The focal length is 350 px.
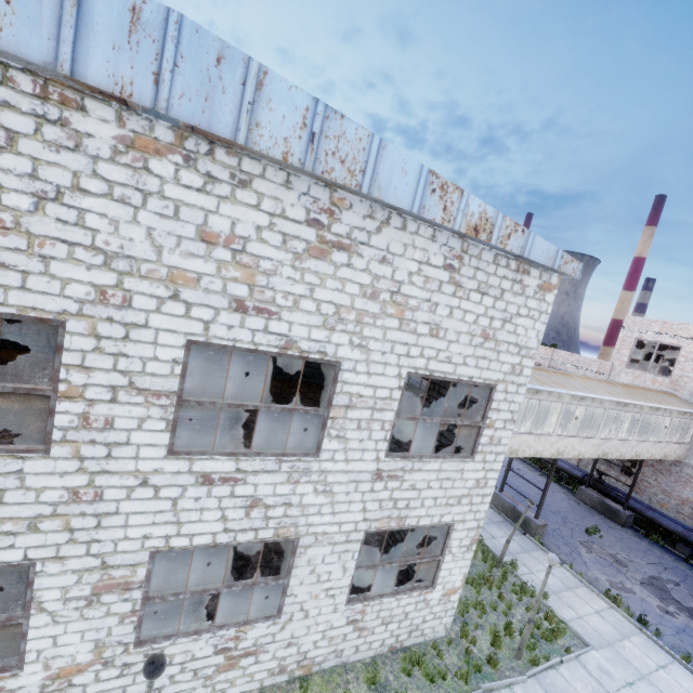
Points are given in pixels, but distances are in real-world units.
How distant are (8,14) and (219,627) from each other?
33.9 ft

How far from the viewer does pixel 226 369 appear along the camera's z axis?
15922mm

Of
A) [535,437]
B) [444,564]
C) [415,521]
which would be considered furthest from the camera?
[535,437]

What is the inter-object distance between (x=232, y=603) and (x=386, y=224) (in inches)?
414

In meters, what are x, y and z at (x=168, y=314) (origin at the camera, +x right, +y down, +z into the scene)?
(-2.86, -0.51, 5.55)

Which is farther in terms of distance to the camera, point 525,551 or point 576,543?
point 576,543

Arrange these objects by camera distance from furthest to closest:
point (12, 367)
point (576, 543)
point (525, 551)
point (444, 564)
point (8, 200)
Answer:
point (576, 543), point (525, 551), point (12, 367), point (444, 564), point (8, 200)

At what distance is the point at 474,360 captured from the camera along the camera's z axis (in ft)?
27.7

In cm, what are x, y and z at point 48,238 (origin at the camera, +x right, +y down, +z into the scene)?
(-410, -148, 476)

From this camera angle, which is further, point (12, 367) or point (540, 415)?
point (540, 415)

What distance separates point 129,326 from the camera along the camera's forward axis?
17.6 ft

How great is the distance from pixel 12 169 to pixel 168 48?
8.42 ft

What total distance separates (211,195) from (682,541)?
1098 inches

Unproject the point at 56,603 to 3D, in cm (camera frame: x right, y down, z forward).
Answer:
(-489, 435, 586)

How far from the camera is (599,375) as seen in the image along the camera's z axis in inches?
993

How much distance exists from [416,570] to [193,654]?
727 cm

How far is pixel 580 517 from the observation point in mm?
20172

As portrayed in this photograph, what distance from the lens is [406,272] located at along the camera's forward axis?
23.4ft

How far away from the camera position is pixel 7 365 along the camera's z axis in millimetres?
10758

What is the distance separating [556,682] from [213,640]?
9727 mm

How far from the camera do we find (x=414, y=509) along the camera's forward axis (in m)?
8.76

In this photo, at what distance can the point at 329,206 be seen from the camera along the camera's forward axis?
6199mm

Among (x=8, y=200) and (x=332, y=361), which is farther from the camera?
(x=332, y=361)
